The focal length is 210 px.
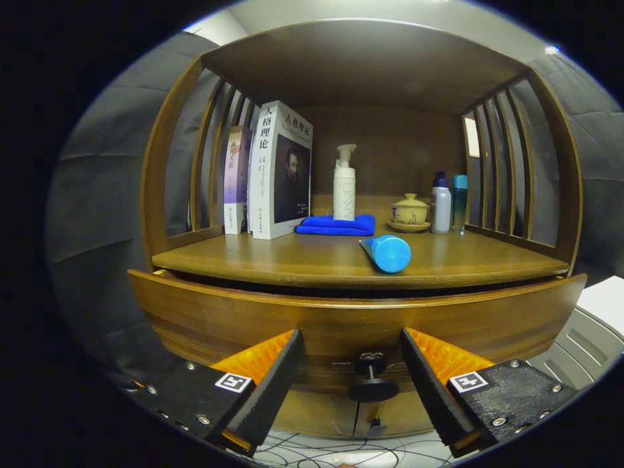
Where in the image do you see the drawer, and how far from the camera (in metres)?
[242,318], 0.149 metres

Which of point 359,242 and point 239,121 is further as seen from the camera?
point 239,121

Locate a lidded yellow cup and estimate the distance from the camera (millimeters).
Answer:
[409,212], 362 millimeters

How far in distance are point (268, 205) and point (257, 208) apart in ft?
0.07

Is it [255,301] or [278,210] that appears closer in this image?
[255,301]

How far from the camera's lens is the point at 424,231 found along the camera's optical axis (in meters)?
0.39

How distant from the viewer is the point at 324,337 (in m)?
0.14

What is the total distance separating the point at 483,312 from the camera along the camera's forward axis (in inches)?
4.43

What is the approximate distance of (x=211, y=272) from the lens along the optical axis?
0.19m

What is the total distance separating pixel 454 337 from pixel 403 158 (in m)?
0.48

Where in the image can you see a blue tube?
[387, 252]

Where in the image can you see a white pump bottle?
(344, 184)

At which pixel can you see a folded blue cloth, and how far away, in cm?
(337, 225), 36.6 cm

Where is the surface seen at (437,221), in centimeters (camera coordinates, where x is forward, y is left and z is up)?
(35.6, -23.6, 3.0)

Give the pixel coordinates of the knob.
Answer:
(372,382)

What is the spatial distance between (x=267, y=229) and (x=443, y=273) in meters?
0.25

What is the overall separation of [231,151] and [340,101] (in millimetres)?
313

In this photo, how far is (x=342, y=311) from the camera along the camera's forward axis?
5.23 inches

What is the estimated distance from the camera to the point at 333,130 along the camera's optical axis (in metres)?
0.48

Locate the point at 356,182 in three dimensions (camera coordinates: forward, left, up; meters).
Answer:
(0.496, -0.104, 0.145)

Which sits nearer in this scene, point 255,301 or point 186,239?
point 255,301

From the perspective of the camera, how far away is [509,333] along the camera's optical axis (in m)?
0.11

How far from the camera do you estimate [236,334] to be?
6.05 inches
